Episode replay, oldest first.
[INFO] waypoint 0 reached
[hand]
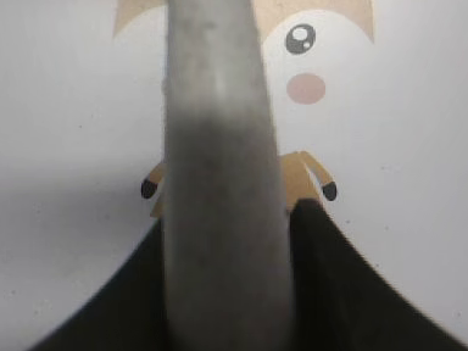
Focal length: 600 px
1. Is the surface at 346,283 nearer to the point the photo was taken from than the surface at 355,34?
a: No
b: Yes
b
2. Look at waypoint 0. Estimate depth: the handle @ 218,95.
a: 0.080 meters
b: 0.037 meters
a
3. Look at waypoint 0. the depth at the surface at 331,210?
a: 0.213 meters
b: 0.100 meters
a
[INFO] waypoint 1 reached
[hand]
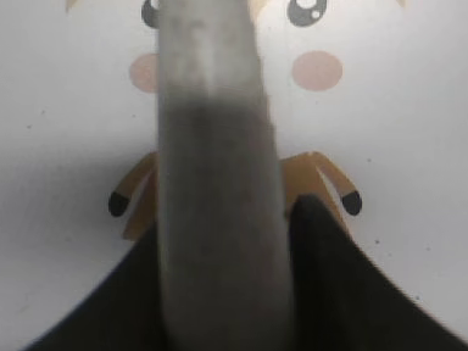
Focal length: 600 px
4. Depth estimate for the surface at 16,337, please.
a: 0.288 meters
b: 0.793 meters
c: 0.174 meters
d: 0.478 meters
c
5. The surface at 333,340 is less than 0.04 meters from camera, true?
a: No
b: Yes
a
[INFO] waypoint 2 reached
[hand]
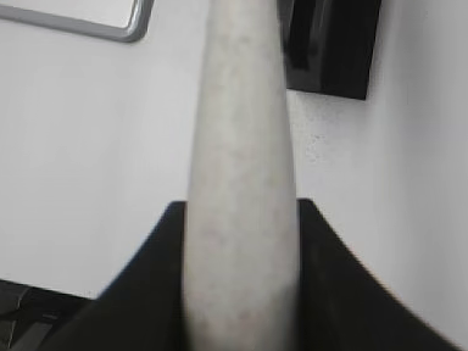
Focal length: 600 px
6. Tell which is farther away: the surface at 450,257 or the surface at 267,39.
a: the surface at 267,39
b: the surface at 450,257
b
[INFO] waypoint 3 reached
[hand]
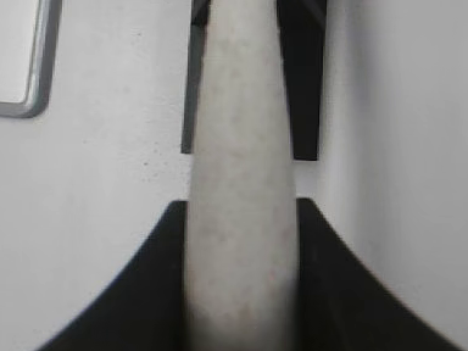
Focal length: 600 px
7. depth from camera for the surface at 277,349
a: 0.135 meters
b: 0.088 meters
b
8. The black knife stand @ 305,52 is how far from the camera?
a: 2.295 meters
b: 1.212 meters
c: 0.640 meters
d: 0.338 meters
d
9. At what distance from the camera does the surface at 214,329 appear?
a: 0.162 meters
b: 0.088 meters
b
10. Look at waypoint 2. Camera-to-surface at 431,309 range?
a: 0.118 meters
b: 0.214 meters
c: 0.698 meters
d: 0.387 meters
d
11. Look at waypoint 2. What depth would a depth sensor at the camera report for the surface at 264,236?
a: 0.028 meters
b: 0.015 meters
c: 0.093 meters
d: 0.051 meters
c
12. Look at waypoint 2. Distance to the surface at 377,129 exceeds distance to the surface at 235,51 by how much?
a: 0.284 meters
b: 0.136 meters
a
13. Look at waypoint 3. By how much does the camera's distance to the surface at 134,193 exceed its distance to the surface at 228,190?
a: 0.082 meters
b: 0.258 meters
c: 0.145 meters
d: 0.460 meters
b
